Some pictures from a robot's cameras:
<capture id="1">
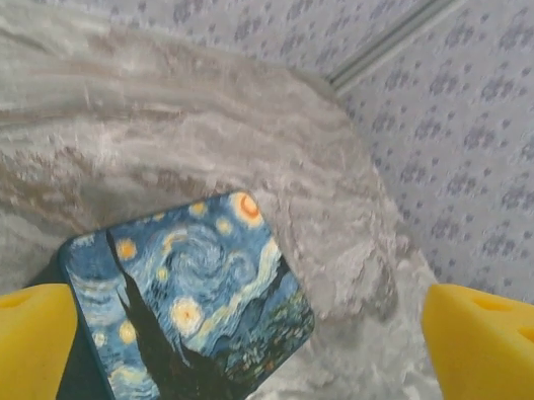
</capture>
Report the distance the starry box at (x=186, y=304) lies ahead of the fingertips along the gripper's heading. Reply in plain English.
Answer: 11.6 cm forward.
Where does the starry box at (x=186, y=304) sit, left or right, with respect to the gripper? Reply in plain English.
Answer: Left!
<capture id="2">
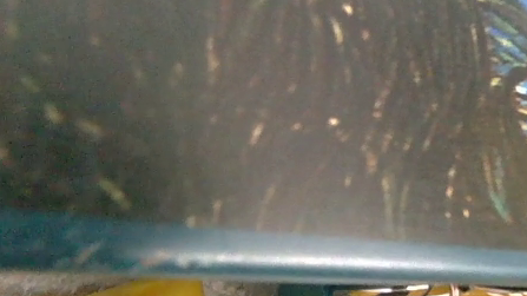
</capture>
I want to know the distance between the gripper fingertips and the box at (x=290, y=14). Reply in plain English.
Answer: About 6.2 cm.
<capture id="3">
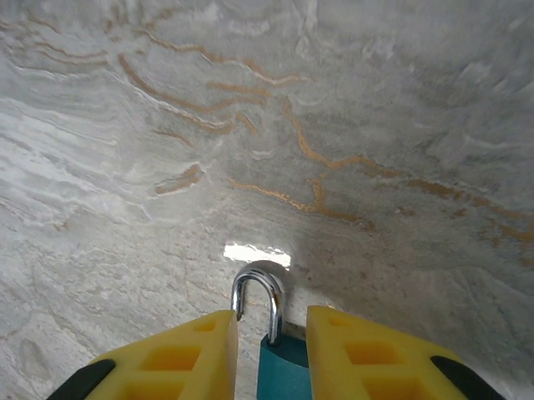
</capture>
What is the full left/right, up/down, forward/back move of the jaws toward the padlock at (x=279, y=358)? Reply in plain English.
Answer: 0.2 cm to the right, 1.8 cm down and 0.2 cm forward from the fingertips.
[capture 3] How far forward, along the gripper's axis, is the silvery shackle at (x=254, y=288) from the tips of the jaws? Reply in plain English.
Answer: 2.0 cm along the approach axis.
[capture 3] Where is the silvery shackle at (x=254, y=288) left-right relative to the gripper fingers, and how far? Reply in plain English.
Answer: That's 0.6 cm to the left.
